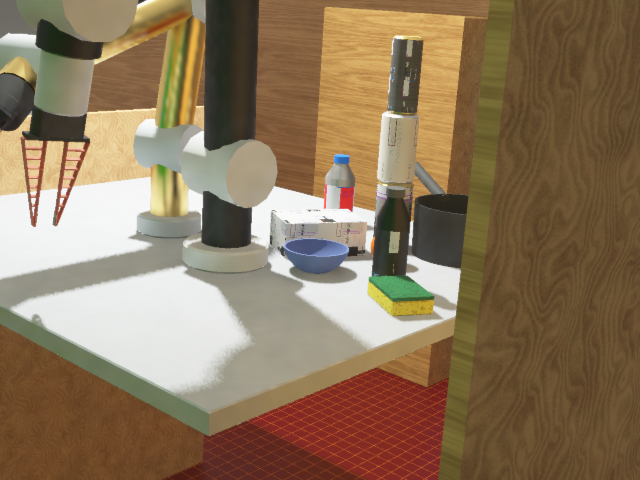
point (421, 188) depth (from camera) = 2.92 m
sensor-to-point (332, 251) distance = 1.50 m
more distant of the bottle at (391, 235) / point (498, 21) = the bottle at (391, 235)
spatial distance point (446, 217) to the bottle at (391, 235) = 0.18 m
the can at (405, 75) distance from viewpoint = 1.53 m
